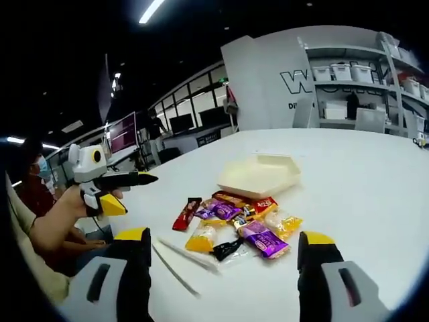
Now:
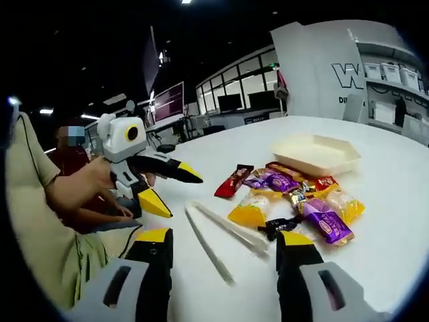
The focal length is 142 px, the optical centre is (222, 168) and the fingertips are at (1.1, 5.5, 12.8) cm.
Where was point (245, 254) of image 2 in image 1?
[203, 273]
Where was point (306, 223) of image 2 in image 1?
[247, 243]
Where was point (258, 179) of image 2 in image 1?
[206, 210]
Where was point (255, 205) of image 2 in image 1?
[204, 235]
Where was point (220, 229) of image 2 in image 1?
[180, 256]
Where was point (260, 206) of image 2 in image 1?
[207, 236]
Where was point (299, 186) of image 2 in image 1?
[241, 211]
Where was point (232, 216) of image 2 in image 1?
[188, 246]
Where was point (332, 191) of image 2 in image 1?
[269, 212]
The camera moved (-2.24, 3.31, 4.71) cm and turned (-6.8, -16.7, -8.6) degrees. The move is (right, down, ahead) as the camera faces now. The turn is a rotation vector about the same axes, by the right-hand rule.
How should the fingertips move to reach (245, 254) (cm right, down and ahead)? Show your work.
In image 1: (203, 273)
Lens distortion: too large to triangulate
Depth by eye ≈ 12.5 cm
Right of the camera ≈ 2.4 cm
Down from the camera ≈ 8.9 cm
From the fingertips = (right, down, depth) − fingertips = (2.4, 8.9, 12.5) − (1.1, 5.5, 12.8) = (1.3, 3.4, -0.3) cm
Between the fingers? no
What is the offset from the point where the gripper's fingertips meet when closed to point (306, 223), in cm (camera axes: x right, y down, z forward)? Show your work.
In image 1: (247, 243)
Lens distortion: too large to triangulate
Depth by eye ≈ 13.8 cm
Right of the camera ≈ 10.1 cm
Down from the camera ≈ 6.5 cm
From the fingertips = (right, down, depth) − fingertips = (10.1, 6.5, 13.8) − (1.1, 5.5, 12.8) = (9.0, 1.0, 1.0) cm
Between the fingers? no
